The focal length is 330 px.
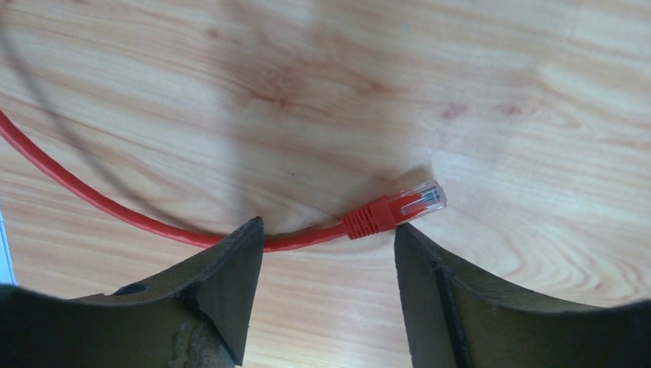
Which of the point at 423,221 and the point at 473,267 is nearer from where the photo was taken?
the point at 473,267

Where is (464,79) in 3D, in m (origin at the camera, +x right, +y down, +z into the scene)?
(0.048, -0.039, 0.119)

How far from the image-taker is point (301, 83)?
0.396ft

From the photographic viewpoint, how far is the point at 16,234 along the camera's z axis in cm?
15.8

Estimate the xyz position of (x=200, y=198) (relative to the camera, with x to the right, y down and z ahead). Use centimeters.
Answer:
(-5.8, 0.5, 14.6)

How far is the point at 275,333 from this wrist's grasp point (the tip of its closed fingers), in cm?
8.1

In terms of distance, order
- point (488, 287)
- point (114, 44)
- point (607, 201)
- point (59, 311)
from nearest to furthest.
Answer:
point (59, 311), point (488, 287), point (114, 44), point (607, 201)

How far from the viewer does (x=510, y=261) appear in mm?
159

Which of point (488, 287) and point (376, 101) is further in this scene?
point (376, 101)

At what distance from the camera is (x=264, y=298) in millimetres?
174

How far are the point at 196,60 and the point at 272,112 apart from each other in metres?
0.032

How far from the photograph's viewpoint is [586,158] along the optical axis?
132 millimetres

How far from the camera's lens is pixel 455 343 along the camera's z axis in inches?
3.08

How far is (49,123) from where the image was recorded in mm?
131

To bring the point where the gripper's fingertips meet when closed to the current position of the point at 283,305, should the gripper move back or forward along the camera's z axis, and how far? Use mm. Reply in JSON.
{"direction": "forward", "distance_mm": 27}

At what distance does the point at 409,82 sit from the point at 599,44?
0.065m

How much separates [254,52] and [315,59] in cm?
2.1

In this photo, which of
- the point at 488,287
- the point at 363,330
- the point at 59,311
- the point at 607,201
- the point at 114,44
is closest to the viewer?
the point at 59,311

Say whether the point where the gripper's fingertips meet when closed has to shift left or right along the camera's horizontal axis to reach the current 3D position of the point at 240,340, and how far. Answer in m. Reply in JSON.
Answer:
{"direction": "left", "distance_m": 0.029}

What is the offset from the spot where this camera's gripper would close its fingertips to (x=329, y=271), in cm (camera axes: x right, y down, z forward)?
(0.1, 2.4, 1.5)

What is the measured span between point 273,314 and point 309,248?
0.051 metres

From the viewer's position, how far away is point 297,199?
145 millimetres

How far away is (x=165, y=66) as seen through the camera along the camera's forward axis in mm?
119

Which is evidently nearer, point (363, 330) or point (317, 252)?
point (317, 252)

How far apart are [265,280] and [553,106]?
148 millimetres

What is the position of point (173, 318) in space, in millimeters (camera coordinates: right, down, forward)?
(-30, 25, 63)

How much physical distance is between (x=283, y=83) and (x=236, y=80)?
0.017m
